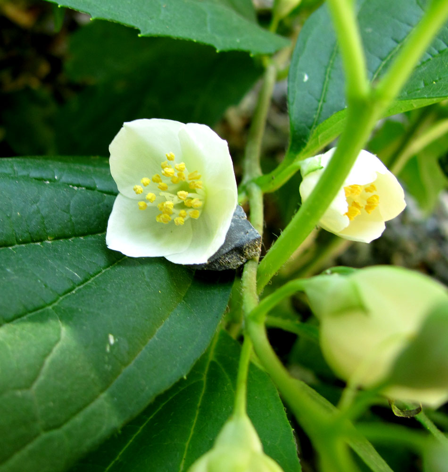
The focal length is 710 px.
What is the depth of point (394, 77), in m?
0.096
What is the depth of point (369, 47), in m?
0.149
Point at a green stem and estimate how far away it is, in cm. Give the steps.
Location: (321, 191)
Endpoints: (259, 291), (372, 107)
Apparent span = √((372 - 259)² + (291 - 107)²) = 216 px
Actual span ≈ 3.2 cm
Distance = focal length × actual span / apparent span = 710 × 3.2 / 216 = 10.5 cm
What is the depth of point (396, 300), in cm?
9.3
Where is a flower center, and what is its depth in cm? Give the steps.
Location: (172, 193)
Endpoints: (143, 177), (202, 209)
Apparent span = √((202 - 143)² + (209 - 177)²) = 67 px
Actual span ≈ 1.2 cm
Distance = focal length × actual span / apparent span = 710 × 1.2 / 67 = 12.7 cm
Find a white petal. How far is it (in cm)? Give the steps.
Location: (143, 231)
Endpoints: (108, 221), (188, 243)
Apparent span = √((188 - 108)² + (243 - 221)²) = 83 px
Actual span ≈ 1.5 cm
Distance = focal length × actual span / apparent span = 710 × 1.5 / 83 = 12.8 cm
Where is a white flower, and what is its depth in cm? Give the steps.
Location: (170, 190)
Endpoints: (165, 120), (176, 263)
Apparent span = √((176 - 165)² + (263 - 120)²) = 143 px
Actual span ≈ 2.6 cm
Distance = focal length × actual span / apparent span = 710 × 2.6 / 143 = 12.9 cm
